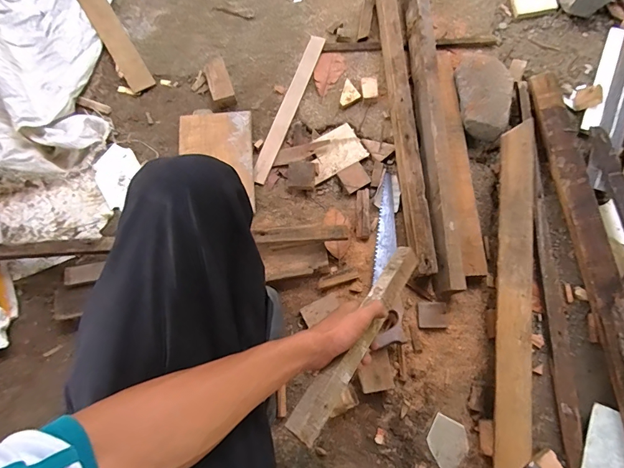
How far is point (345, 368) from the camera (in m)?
0.49
